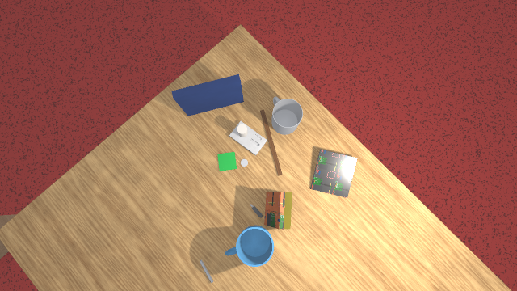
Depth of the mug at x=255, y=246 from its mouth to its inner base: 0.096m
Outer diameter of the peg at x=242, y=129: 0.030m
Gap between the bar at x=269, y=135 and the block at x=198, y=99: 0.060m
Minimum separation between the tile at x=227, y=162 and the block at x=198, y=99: 0.143m
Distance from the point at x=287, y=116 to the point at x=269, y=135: 0.085m
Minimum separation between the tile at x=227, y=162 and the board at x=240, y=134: 0.029m
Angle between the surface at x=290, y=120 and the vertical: 90°
